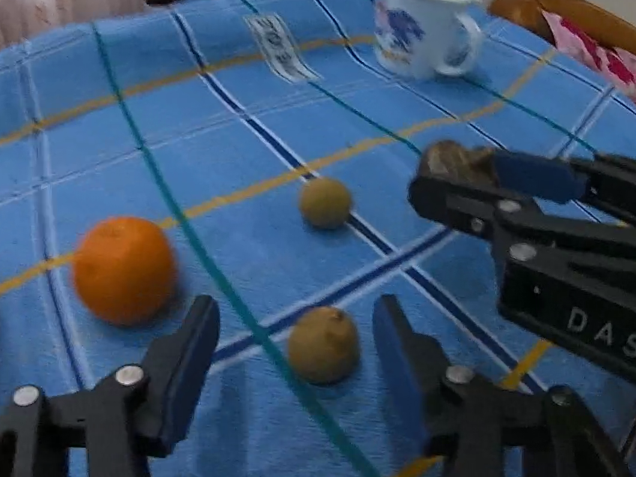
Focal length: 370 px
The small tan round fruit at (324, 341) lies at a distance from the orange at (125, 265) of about 8 cm.
